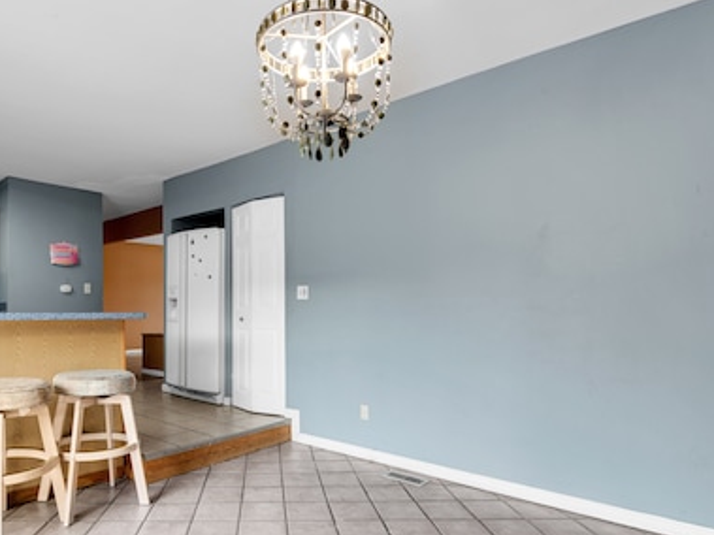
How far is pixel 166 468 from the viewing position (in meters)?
2.92

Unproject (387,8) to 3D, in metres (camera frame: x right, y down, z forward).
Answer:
(0.11, -1.25, 2.63)

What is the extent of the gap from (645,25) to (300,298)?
262 centimetres

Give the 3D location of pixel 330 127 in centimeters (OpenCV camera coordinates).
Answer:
(-12, -52, 195)

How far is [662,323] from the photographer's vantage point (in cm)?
277

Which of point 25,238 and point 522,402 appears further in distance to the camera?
point 25,238

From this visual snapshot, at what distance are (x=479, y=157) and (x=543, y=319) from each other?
1058mm

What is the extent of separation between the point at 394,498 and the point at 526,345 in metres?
1.16

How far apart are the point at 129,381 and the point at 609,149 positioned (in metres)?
2.79

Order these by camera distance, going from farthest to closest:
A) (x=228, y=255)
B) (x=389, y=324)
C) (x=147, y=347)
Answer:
(x=147, y=347)
(x=228, y=255)
(x=389, y=324)

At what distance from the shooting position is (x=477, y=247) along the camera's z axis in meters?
3.29

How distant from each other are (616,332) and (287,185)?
2563mm

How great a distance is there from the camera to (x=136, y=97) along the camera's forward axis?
331 cm

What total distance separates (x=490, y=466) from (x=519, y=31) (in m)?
2.43

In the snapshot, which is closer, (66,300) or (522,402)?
(522,402)

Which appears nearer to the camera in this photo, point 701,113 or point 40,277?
point 701,113

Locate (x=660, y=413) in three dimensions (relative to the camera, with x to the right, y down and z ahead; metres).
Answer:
(1.45, 0.73, 2.73)

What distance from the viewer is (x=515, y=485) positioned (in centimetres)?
303

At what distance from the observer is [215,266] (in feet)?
15.4

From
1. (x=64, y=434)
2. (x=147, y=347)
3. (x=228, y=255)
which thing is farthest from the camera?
(x=147, y=347)

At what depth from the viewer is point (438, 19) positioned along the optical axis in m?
2.78

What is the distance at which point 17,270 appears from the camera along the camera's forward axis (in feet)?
15.6

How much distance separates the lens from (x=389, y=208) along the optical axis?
365 cm
